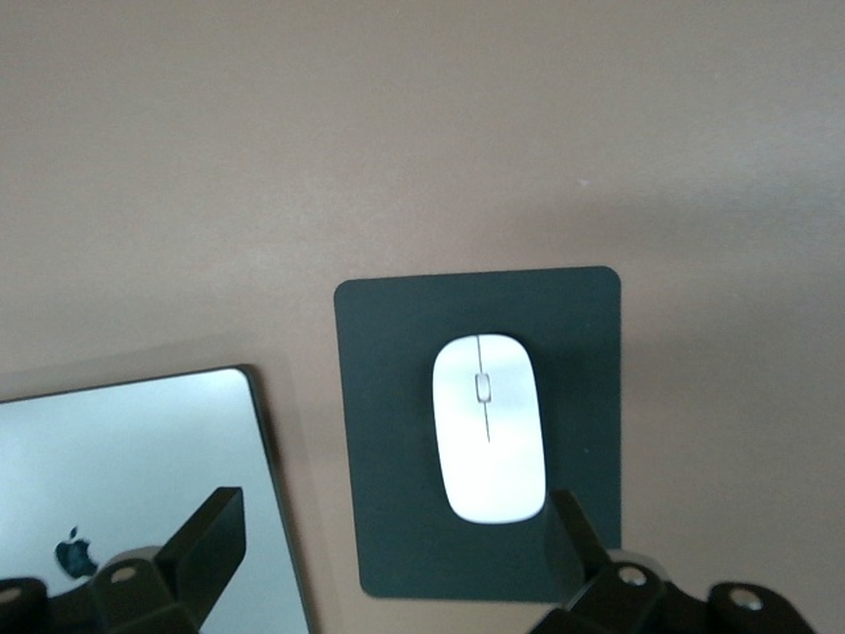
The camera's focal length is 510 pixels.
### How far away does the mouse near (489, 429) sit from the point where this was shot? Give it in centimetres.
28.3

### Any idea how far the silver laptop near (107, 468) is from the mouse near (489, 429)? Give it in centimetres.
24.8

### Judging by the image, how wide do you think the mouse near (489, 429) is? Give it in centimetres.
5.8

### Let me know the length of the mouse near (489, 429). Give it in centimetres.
11.2

